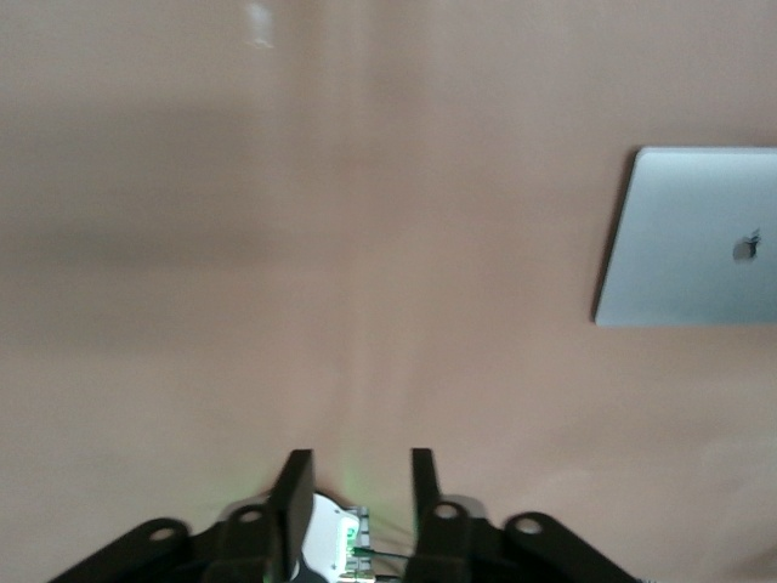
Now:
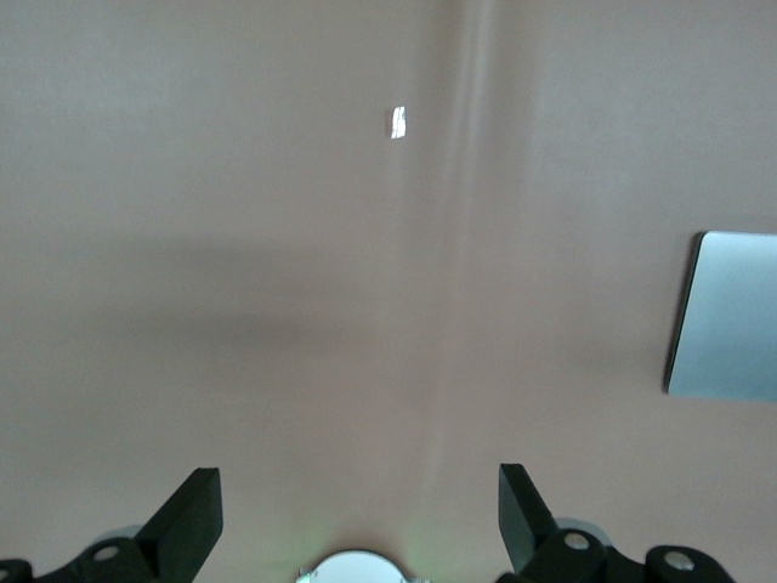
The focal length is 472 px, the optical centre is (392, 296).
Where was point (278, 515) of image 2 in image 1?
[206, 459]
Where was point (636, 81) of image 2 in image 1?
out of view
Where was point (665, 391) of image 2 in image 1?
[593, 320]
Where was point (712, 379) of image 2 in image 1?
[640, 303]
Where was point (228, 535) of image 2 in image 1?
[159, 480]
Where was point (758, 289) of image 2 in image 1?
[694, 208]
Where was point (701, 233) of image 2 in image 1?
[636, 148]
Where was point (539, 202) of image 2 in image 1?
[451, 118]
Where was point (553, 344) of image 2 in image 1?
[474, 278]
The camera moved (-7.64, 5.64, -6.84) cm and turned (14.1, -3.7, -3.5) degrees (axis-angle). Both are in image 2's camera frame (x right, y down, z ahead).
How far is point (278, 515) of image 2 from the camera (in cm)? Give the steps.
Same point in image 1: (206, 459)
Lens distortion: small
Without the rotation = (206, 459) rotated by (-14.1, 3.7, 3.5) degrees = (206, 585)
Disparity in x = 206 - 278 = -72 px
Pixels from centre = 206 - 392 = -186 px
Depth = (focal length * move right - pixels from centre * move ahead) / disparity = (472 * (-7.64) - (-186) * (-6.84)) / (-72) = (-3606.08 - 1272.24) / (-72) = -4878.32 / (-72) = 67.8 cm
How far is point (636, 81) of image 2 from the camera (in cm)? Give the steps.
Same point in image 1: out of view, so can't triangulate
Depth: about 50.4 cm
